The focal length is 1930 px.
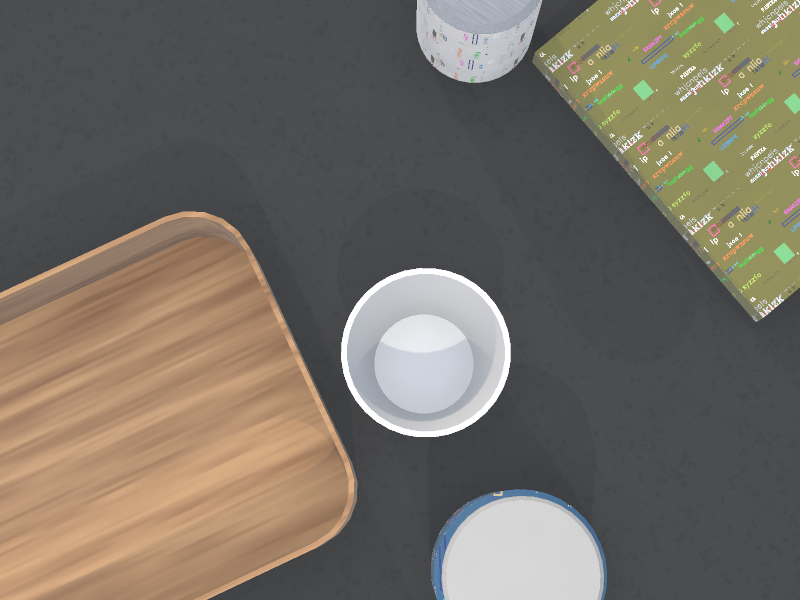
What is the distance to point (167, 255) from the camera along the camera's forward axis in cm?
108.3

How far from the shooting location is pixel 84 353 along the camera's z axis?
3.534ft

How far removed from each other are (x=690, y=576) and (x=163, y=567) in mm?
291

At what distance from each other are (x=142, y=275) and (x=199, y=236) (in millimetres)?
39

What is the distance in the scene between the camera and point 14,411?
1.07 m

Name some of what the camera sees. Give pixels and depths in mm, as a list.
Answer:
- cup (425, 352): 1076 mm

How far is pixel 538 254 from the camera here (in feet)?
3.56

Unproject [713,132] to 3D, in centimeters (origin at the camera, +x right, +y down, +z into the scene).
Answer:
(17.4, -9.3, 107.0)

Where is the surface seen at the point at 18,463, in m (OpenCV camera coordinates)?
(-0.211, 0.091, 1.071)

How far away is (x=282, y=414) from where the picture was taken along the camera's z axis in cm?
107.4

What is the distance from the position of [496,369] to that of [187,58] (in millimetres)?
259

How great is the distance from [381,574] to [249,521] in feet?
0.26

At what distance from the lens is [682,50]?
1.07m

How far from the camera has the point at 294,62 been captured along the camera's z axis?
109.8 centimetres

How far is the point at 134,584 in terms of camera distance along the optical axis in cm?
106.4
